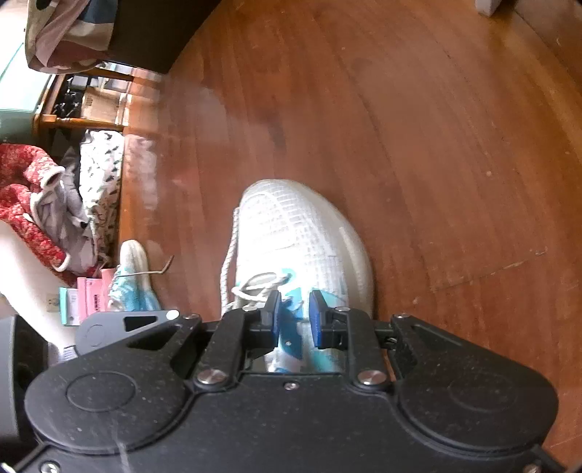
point (154, 306)-the shoe at (302, 233) closer to camera: the shoe at (302, 233)
point (176, 97) camera depth: 0.504 m
point (310, 283) observed depth: 0.178 m
point (79, 369) depth from viewpoint: 0.048 m
camera-nearest of point (286, 262) and point (241, 344): point (241, 344)
point (281, 32) camera distance: 0.289 m
